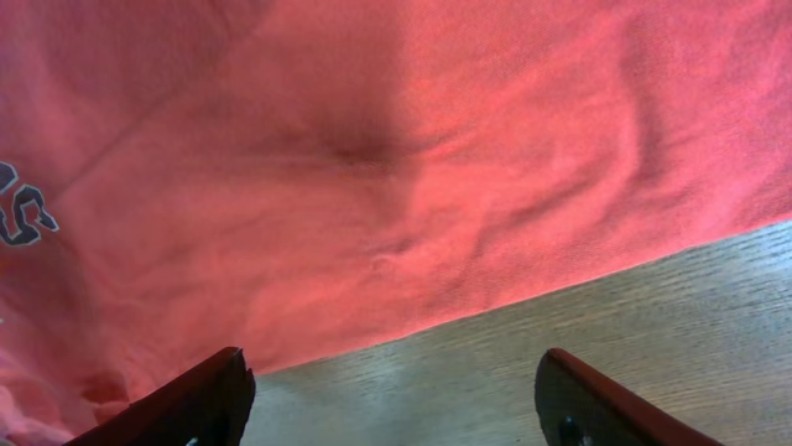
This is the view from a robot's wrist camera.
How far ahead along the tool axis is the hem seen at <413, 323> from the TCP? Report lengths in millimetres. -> About 81 mm along the axis.
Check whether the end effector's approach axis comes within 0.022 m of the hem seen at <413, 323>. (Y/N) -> N
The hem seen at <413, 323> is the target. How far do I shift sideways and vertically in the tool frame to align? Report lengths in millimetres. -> The gripper should go 10 mm right and 52 mm down.
